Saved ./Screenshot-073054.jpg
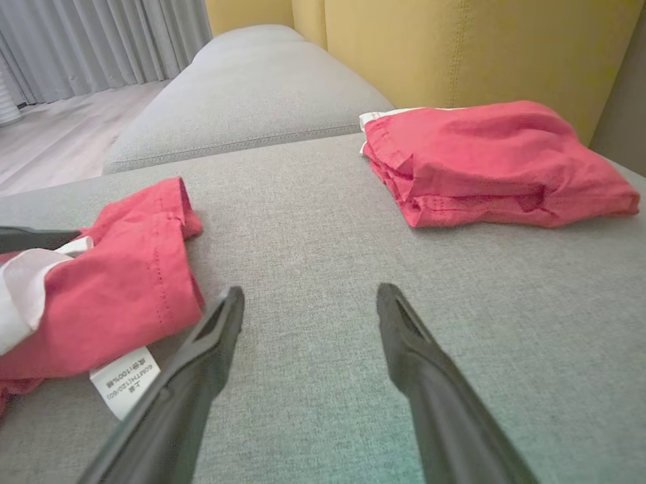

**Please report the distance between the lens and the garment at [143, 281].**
15.1 cm from the camera.

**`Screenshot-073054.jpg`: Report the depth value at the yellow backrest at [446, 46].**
51.6 cm, roughly.

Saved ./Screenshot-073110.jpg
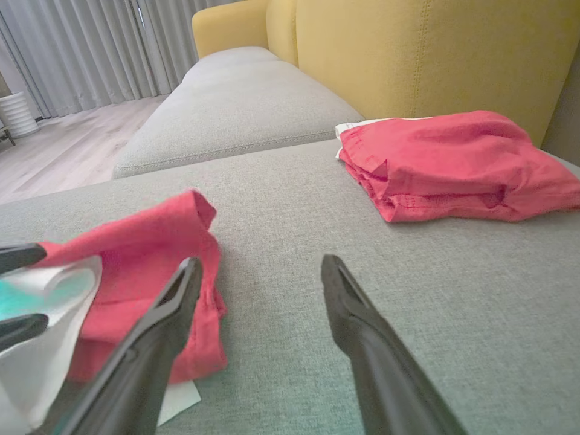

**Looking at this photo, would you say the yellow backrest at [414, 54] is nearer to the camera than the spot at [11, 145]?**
yes

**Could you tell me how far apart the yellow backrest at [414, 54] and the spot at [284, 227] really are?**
Around 44.6 cm.

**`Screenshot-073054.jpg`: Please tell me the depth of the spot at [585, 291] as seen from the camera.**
Depth: 18.1 cm.

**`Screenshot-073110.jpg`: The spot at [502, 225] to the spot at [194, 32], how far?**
It's about 276.9 cm.

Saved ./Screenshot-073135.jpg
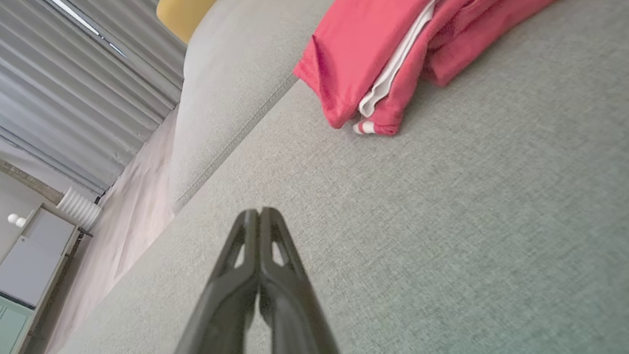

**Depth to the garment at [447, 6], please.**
21.8 cm from the camera.

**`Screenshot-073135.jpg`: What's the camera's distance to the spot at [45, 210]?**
Looks like 258.5 cm.

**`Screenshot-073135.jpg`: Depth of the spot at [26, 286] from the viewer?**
Somewhere near 201.7 cm.

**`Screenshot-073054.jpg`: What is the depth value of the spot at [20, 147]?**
189.7 cm.

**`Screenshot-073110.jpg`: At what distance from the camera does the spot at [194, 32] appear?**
239.0 cm, roughly.

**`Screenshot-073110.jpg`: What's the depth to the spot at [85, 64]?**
The depth is 300.0 cm.

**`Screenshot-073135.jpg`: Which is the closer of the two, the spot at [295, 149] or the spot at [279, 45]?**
The spot at [295, 149] is closer.

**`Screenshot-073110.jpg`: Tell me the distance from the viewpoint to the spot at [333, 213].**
It's about 26.0 cm away.

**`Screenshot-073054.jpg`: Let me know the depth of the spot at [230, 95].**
Somewhere near 68.2 cm.

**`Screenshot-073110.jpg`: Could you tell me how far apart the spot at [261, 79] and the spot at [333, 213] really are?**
Straight line: 82.8 cm.

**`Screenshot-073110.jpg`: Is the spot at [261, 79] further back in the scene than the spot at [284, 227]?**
yes

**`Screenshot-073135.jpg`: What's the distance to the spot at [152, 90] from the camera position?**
Depth: 340.0 cm.

